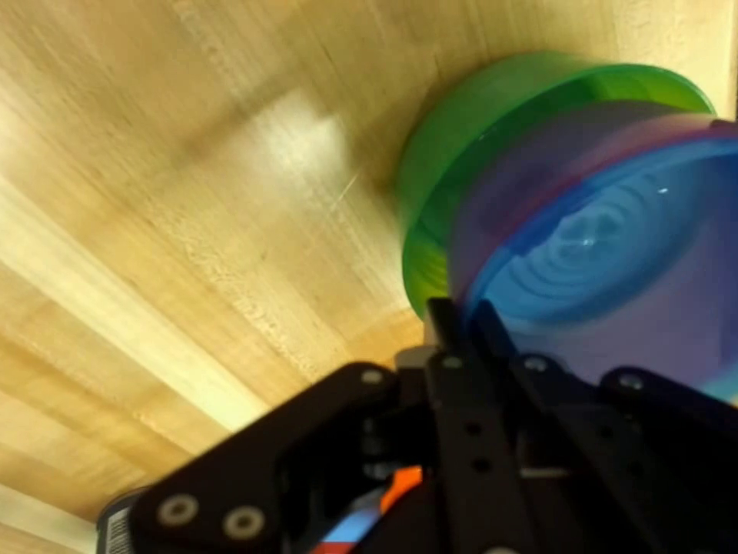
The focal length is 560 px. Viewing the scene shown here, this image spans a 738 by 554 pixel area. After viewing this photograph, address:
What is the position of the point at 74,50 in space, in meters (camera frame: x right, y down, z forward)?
(-0.088, -0.068, 0.168)

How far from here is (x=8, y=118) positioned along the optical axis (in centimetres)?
17.5

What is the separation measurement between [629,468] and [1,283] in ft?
0.721

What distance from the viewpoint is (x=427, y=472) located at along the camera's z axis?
0.110 meters

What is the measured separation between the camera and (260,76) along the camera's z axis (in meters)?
0.187

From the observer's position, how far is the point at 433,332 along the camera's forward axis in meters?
0.151

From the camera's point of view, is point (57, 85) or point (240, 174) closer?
point (57, 85)

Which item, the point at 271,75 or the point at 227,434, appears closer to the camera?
the point at 271,75

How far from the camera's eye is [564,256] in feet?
0.655

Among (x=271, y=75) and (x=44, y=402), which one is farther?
(x=44, y=402)

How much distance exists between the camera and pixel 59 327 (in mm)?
232

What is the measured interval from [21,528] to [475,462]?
13.02 inches

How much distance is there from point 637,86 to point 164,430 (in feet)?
0.858

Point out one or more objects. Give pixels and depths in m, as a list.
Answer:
- green bowl [450, 138]: 0.179 m
- blue bowl [646, 262]: 0.198 m
- purple bowl [530, 165]: 0.149 m

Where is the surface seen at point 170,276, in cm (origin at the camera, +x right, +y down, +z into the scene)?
(-8.1, 0.0, 23.0)

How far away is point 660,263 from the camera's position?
0.645 feet

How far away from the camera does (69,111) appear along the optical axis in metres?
0.178

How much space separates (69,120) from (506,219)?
0.140 m
